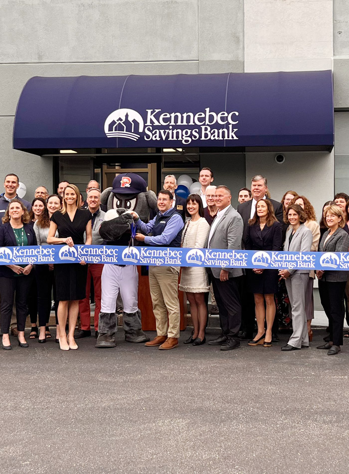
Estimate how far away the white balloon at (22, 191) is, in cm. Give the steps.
Endpoints: (23, 183), (19, 197)
Physical size: about 30.9 cm
Size in the image = sqrt((23 - 19)^2 + (197 - 183)^2) = 15 px
Focal length: about 570 px
Depth = focal length * physical size / size in the image = 570 * 30.9 / 15 = 1174.2 cm
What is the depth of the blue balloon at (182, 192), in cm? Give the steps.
Endpoints: (176, 188), (189, 194)
Physical size: about 27.8 cm
Size in the image = sqrt((189 - 176)^2 + (194 - 188)^2) = 14 px
Depth = focal length * physical size / size in the image = 570 * 27.8 / 14 = 1131.9 cm
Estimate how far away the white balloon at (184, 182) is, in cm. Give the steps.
Endpoints: (178, 178), (192, 183)
Physical size: about 31.2 cm
Size in the image = sqrt((192 - 178)^2 + (183 - 178)^2) = 15 px
Depth = focal length * physical size / size in the image = 570 * 31.2 / 15 = 1185.6 cm
